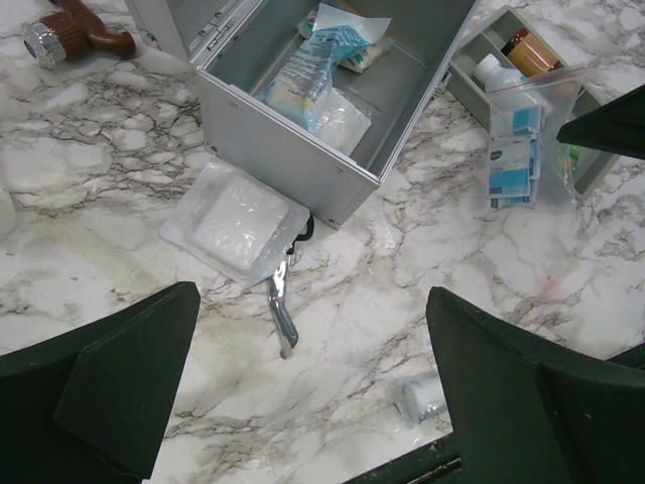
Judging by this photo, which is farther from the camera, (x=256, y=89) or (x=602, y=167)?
(x=602, y=167)

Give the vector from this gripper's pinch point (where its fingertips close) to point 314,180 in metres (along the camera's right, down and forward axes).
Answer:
(-0.002, -0.075, 0.189)

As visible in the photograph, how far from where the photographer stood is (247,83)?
392mm

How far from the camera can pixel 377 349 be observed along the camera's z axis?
1.258ft

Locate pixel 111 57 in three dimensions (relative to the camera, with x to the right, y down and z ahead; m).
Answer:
(-0.215, -0.190, 0.392)

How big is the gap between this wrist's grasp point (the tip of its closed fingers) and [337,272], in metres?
0.24

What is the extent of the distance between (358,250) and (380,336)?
88mm

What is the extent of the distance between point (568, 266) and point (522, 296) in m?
0.08

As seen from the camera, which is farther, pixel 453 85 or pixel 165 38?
pixel 453 85

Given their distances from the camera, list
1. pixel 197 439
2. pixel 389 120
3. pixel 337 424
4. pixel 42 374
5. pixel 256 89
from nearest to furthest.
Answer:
pixel 42 374 < pixel 197 439 < pixel 337 424 < pixel 256 89 < pixel 389 120

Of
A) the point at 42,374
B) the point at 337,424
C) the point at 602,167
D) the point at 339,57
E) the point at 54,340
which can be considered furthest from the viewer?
the point at 602,167

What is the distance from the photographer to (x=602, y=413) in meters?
0.05

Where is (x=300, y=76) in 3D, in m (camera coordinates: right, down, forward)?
(-0.024, -0.167, 0.384)

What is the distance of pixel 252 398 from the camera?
0.35 m

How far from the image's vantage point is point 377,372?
37.8 centimetres

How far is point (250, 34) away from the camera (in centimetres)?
32.7

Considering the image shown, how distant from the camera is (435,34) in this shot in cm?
43.8

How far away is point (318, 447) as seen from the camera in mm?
349

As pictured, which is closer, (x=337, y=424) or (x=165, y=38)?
(x=165, y=38)

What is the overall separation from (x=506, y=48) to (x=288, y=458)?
20.55 inches

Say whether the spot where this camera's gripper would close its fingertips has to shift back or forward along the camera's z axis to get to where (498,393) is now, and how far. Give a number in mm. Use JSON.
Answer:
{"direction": "back", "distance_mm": 63}

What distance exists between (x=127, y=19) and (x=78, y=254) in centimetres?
25.2

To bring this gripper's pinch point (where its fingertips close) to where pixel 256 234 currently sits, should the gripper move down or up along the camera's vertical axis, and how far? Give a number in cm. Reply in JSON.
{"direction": "up", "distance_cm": 3.0}

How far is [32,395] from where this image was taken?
0.219 feet

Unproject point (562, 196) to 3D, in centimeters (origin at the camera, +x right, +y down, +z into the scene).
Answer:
(29.6, -6.3, 48.6)

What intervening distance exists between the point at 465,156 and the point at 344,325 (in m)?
0.25

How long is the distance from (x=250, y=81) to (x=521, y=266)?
1.176 ft
